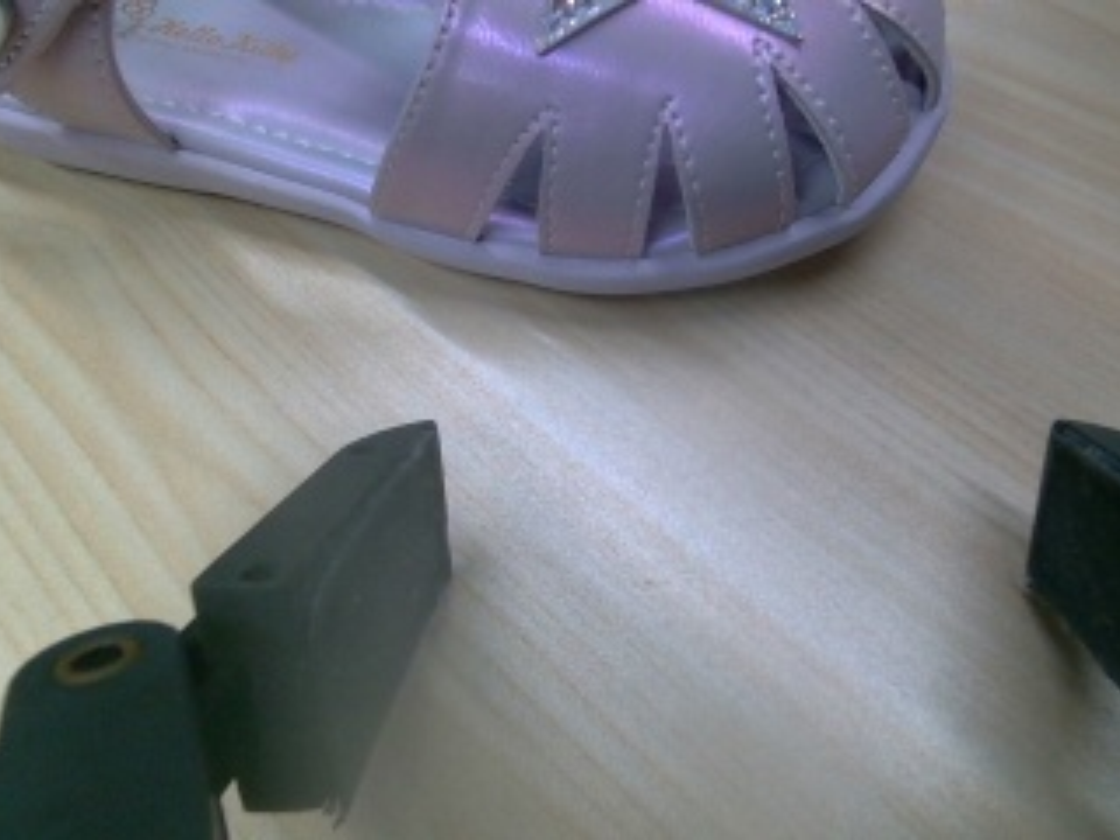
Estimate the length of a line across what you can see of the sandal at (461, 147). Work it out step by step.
Actual size ≈ 15.4 cm
Opposite edges: (15, 147), (925, 147)
Size in pixels = 925 − 15 = 910 px
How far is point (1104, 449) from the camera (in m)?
0.08
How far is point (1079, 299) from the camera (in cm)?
12.4
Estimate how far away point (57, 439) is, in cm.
11.4
